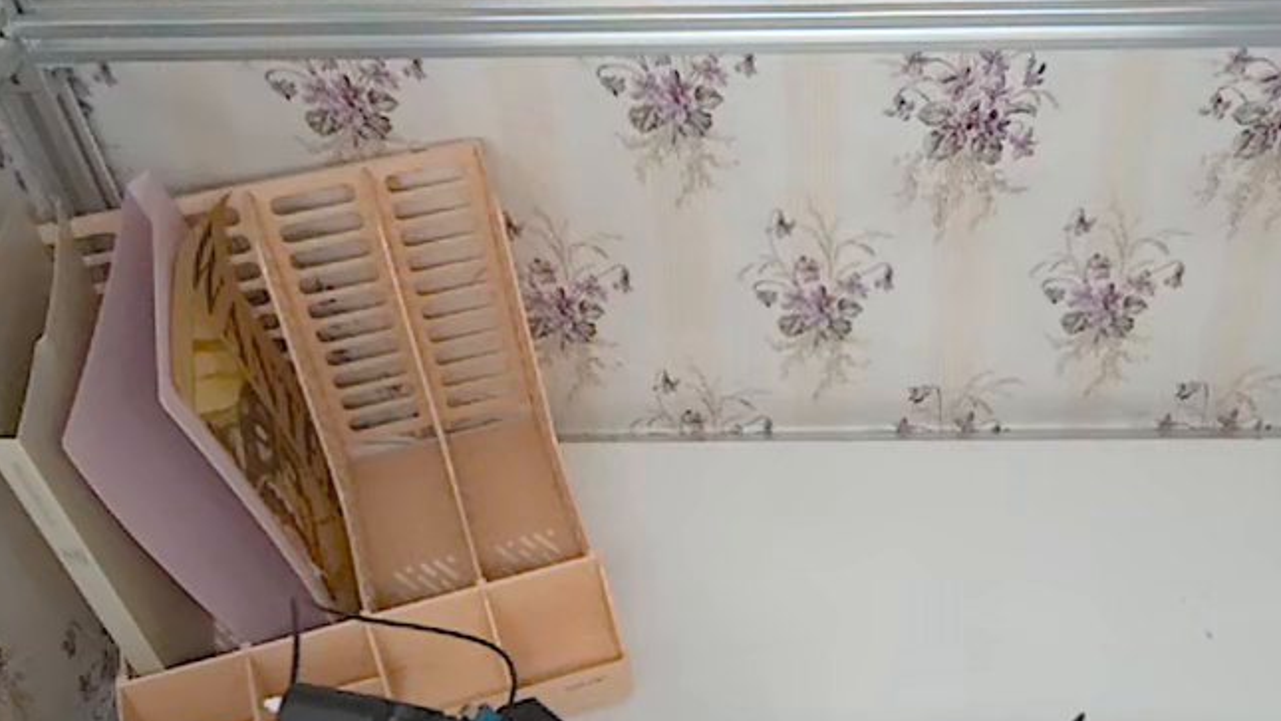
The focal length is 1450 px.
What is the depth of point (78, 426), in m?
0.832
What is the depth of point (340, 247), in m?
1.043
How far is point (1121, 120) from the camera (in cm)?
106.9
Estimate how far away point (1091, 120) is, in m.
1.064
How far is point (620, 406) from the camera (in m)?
1.247
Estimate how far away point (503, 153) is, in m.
1.078
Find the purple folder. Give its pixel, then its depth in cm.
(165, 493), 84.9 cm
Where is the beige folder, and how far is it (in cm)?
(32, 364), 84.2 cm
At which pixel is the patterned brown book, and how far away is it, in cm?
(241, 382), 99.4 cm
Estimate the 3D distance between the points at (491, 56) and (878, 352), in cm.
38.0
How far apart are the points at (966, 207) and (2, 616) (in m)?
0.744
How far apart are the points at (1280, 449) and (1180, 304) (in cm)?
16.8
